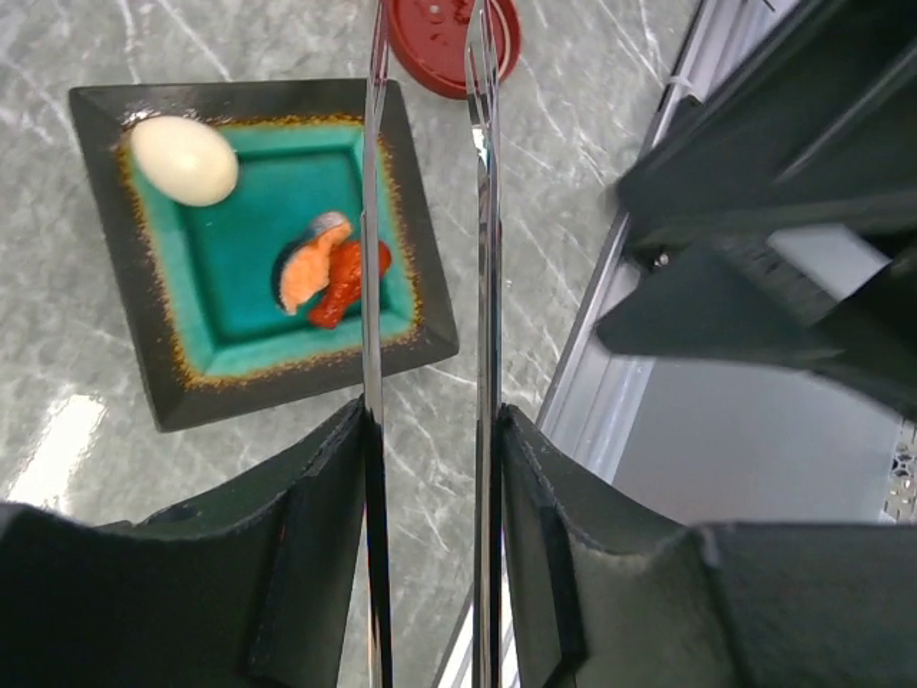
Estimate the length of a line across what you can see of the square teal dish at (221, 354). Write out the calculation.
Physical span ≈ 20.8 cm
Edge pixels: (217, 84), (226, 415)
Apparent span = sqrt((226 - 217)^2 + (415 - 84)^2) = 331 px
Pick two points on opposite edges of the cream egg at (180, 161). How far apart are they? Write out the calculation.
Physical span ≈ 4.9 cm
Edge pixels: (155, 187), (214, 128)
Apparent span = sqrt((214 - 155)^2 + (187 - 128)^2) = 83 px
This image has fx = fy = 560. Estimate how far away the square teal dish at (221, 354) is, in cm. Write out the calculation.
Depth = focal length * physical span / apparent span = 560 * 20.8 / 331 = 35.2 cm
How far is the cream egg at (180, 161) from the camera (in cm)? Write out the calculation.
Depth = focal length * physical span / apparent span = 560 * 4.9 / 83 = 33.1 cm
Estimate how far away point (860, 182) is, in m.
0.110
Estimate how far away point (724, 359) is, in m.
0.197
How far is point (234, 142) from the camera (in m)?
0.365
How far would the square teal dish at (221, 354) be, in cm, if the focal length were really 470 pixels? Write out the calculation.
Depth = focal length * physical span / apparent span = 470 * 20.8 / 331 = 29.5 cm
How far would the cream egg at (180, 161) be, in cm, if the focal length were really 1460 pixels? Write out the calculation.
Depth = focal length * physical span / apparent span = 1460 * 4.9 / 83 = 86.2 cm
